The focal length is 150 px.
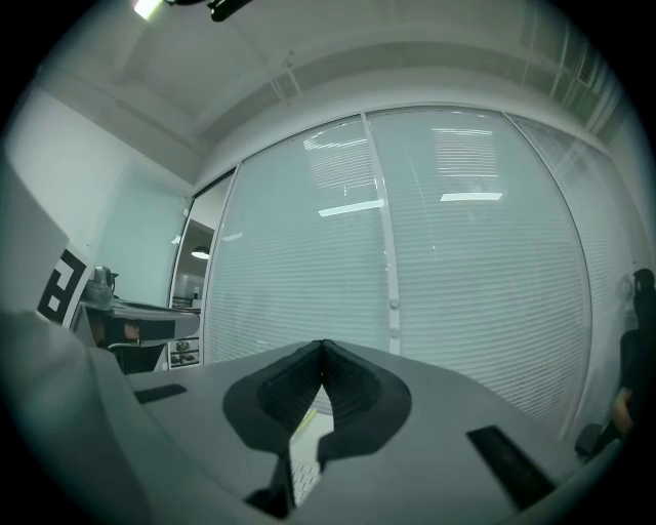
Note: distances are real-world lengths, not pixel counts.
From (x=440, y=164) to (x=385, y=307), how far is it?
0.56 metres

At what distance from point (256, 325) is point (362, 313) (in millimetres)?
420

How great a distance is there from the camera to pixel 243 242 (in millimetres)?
683

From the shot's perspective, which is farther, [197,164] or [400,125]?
[197,164]

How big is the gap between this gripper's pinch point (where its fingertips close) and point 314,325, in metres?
0.42

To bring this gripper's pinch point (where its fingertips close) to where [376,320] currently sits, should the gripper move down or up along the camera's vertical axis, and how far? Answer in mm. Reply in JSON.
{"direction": "down", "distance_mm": 127}

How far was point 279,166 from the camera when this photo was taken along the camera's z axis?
2.363 ft

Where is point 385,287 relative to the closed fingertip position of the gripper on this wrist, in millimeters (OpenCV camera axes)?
(182, 29, 343)

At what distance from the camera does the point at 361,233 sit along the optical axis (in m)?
0.51

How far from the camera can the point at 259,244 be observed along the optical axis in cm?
64.3

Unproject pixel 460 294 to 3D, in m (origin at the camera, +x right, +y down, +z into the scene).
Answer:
(0.379, 0.098, 0.359)

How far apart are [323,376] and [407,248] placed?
441 millimetres

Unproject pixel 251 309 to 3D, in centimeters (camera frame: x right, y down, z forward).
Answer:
(-31.9, 20.1, 59.0)

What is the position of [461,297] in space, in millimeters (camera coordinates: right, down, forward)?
(382, 106, 356)

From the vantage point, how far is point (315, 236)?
563 millimetres

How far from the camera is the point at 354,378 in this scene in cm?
7.3

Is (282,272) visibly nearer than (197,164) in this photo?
Yes

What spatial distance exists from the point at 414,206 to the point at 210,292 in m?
1.01

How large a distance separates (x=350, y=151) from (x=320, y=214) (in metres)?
0.33

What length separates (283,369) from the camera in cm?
6.7

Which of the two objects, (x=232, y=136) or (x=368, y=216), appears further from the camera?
(x=232, y=136)

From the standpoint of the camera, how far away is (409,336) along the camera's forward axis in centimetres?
38.7

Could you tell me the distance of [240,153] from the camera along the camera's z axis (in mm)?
847

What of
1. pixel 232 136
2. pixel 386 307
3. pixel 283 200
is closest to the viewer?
pixel 386 307

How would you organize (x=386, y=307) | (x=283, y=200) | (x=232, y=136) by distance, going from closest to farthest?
(x=386, y=307)
(x=283, y=200)
(x=232, y=136)

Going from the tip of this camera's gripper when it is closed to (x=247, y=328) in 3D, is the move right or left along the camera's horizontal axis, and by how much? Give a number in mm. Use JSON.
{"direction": "left", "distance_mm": 332}

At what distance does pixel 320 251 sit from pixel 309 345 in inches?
17.95
